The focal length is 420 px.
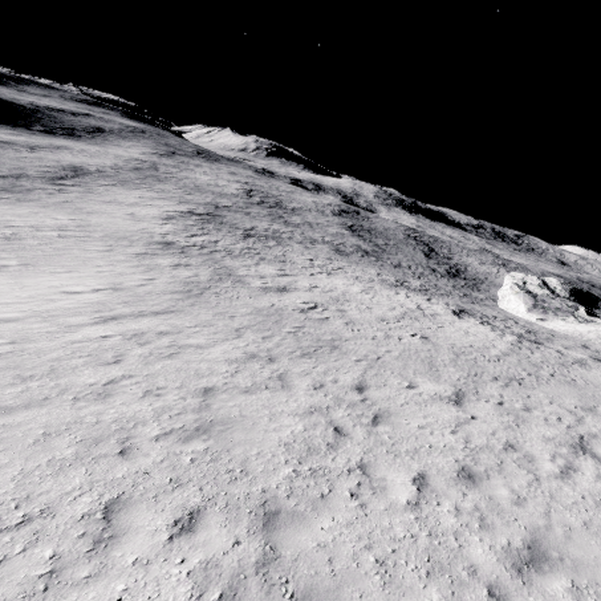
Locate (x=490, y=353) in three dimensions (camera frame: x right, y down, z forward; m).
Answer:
(8.59, 2.33, 18.95)

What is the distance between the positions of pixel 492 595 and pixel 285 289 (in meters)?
20.5

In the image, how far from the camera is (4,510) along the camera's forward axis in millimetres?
6265

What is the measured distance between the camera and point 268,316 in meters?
18.3

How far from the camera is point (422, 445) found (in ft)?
30.6

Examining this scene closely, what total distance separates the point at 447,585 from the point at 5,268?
75.6 ft

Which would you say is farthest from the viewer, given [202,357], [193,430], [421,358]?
[421,358]

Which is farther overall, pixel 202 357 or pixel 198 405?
pixel 202 357

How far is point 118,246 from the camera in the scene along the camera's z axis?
31.0 m

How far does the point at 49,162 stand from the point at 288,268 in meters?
46.4

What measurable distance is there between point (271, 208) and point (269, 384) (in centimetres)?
6305

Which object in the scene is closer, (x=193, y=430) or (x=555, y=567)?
(x=555, y=567)

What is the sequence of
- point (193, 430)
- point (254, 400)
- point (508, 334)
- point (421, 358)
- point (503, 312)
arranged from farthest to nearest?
point (503, 312), point (508, 334), point (421, 358), point (254, 400), point (193, 430)

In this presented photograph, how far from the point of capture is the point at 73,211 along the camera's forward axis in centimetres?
4057

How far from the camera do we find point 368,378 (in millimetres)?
12755

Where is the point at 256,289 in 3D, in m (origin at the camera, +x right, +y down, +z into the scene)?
(-2.35, -0.69, 23.89)

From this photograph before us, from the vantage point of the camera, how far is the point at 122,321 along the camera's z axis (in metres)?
14.8

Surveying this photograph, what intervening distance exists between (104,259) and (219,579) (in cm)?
2408

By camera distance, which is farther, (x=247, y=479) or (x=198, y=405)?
(x=198, y=405)

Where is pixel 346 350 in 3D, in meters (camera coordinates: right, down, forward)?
(1.69, 1.72, 15.22)

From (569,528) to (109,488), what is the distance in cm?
736

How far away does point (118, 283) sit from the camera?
20.8 meters

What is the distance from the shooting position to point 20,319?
14087mm
